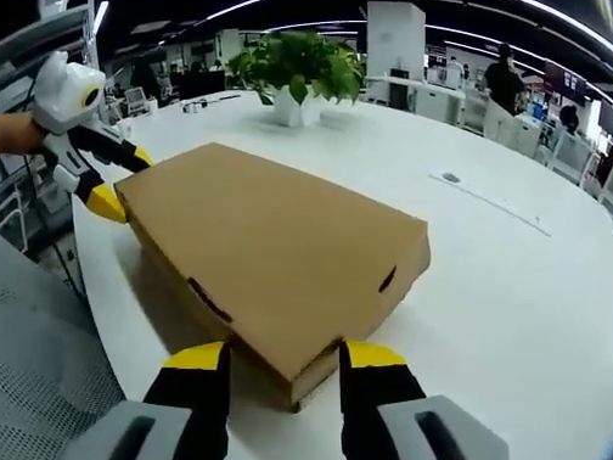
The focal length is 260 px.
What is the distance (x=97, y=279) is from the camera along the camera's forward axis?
9.58 inches

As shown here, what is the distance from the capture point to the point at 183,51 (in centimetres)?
472.2

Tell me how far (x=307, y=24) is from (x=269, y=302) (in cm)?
702.6

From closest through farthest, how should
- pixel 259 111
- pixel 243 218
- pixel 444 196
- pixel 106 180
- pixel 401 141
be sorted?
pixel 243 218
pixel 444 196
pixel 106 180
pixel 401 141
pixel 259 111

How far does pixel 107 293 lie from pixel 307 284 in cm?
25.5

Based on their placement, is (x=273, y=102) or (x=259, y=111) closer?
(x=273, y=102)

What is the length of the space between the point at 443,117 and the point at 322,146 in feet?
9.054

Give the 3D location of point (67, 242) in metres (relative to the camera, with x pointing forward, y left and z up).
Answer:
(1.418, 1.943, -0.103)

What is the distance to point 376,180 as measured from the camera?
437mm

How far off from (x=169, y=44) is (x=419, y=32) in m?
5.795

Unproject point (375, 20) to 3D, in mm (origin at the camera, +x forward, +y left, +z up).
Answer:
(4039, -1626, 4525)

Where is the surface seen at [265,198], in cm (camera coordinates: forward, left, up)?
(20.3, 3.2, 2.5)

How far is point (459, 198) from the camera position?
39.9 centimetres

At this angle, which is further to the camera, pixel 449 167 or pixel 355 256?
pixel 449 167

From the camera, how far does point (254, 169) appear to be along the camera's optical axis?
0.809 ft

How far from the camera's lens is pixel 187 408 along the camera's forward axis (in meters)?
0.058

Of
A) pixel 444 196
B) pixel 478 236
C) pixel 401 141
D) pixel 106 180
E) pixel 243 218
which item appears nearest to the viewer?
pixel 243 218

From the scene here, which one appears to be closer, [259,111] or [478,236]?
[478,236]

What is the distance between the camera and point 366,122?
77.2 centimetres

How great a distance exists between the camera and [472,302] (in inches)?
8.99

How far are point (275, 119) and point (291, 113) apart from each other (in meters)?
0.126

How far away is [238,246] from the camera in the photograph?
0.157 m

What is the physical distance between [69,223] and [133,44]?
18.108 feet
